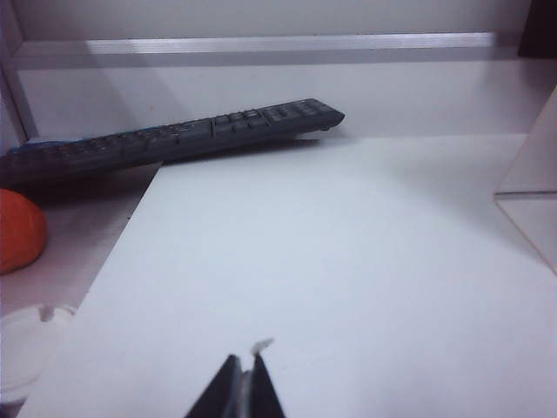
| left or right from the gripper to the keyboard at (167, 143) | left |
| the keyboard forward separation from the gripper tips along the tool axis | 34.2 cm |
